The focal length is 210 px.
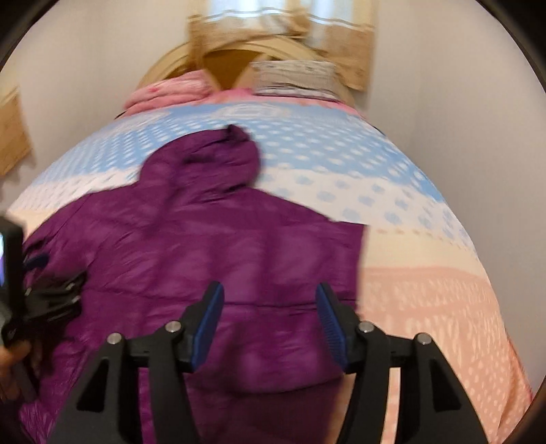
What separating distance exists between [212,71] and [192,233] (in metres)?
1.656

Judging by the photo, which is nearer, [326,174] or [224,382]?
[224,382]

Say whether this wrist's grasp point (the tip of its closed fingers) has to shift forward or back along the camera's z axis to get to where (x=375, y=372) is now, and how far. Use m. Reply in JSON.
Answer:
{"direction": "back", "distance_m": 0.081}

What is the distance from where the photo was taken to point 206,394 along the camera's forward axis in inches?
5.00

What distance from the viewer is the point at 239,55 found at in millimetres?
1146

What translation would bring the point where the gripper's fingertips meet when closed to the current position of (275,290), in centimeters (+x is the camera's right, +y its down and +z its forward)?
(0.7, 1.8, 7.0)

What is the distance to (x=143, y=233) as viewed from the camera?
0.835ft

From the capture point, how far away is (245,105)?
2.840 ft

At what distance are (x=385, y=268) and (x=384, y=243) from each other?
1.97 inches

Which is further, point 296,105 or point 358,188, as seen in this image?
point 296,105

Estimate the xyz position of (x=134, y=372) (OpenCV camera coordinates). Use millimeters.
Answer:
(-52, 54, 56)

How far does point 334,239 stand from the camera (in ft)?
0.716

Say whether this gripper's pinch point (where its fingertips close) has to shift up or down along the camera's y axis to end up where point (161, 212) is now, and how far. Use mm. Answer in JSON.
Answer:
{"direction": "up", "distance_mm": 69}

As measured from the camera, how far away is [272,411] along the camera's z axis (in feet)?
0.386

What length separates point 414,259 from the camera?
253 mm

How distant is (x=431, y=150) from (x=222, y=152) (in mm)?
1675

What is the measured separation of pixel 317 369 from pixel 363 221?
0.793 ft

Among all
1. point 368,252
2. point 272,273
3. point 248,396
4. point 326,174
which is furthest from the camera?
point 326,174

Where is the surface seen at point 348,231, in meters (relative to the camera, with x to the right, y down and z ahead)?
(0.092, -0.003, 0.226)

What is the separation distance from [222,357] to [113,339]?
11.5cm

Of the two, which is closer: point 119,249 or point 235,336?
point 235,336

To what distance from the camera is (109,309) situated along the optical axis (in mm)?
161

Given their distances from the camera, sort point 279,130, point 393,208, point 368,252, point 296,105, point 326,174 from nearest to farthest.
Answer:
point 368,252 → point 393,208 → point 326,174 → point 279,130 → point 296,105

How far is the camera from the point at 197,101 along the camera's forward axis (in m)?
1.030

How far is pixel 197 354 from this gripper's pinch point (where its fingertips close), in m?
0.071

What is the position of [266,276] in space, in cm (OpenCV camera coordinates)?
(-0.1, 4.3, 20.8)

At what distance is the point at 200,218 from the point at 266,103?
0.909 metres
